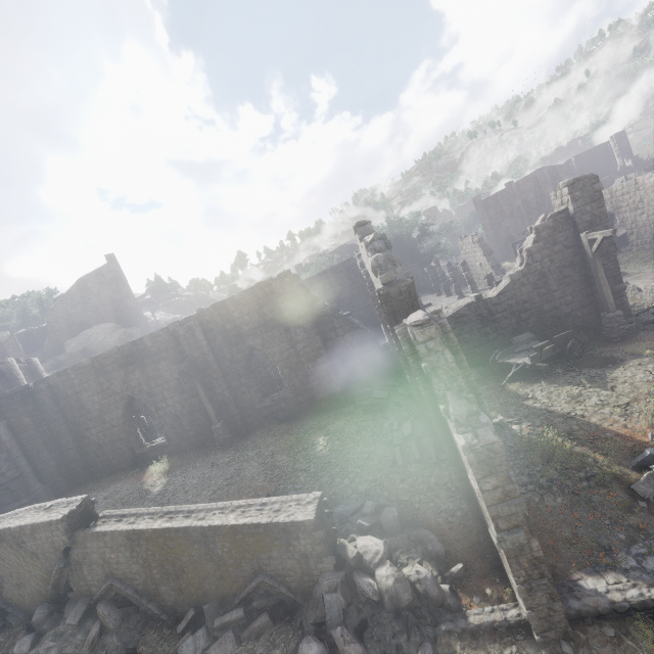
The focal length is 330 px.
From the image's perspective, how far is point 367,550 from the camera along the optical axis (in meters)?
7.47

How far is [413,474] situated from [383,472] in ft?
3.20

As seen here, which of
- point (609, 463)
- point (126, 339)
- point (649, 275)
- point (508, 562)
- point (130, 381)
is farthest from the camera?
point (126, 339)

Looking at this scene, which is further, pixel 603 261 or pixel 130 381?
pixel 130 381

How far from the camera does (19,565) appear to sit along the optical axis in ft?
28.5

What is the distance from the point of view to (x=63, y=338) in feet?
147

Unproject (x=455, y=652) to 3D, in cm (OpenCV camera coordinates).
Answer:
(233, 592, 595)

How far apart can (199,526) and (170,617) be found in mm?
2813

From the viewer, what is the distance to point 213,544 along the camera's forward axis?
7.55 metres

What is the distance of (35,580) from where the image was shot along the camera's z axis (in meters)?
8.72

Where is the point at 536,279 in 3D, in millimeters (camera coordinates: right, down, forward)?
(9979, -2258, 15539)

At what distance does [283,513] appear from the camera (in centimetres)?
750

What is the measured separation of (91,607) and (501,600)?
32.2 feet

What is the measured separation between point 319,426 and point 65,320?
47.4 meters

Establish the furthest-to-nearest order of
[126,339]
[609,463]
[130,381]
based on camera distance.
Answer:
[126,339], [130,381], [609,463]

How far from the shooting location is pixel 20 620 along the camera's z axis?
911 centimetres

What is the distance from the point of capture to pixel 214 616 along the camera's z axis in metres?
7.57

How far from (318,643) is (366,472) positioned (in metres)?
4.79

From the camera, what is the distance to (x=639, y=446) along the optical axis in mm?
8125

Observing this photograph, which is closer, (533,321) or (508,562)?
(508,562)

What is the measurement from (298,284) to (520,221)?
5070cm

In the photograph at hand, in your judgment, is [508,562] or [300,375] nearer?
[508,562]

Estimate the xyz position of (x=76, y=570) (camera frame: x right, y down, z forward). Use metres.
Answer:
(-6.42, 6.24, 8.37)
